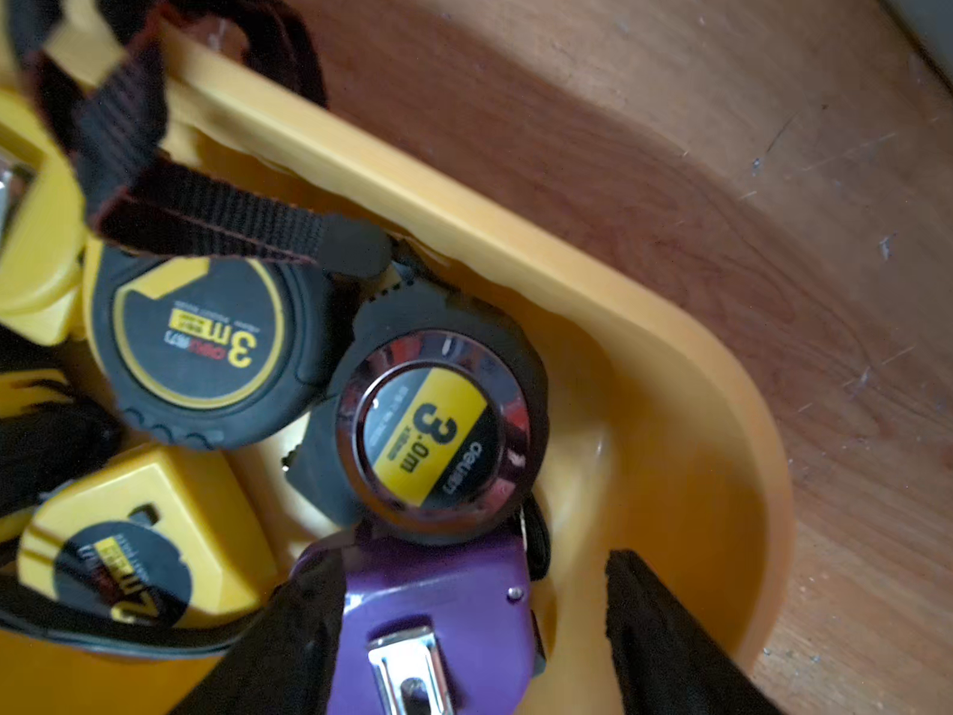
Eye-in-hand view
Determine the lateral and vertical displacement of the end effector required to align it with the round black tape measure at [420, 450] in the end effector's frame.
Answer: left: 0.6 inches, then up: 0.9 inches
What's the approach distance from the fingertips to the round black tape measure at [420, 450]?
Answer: 0.6 inches
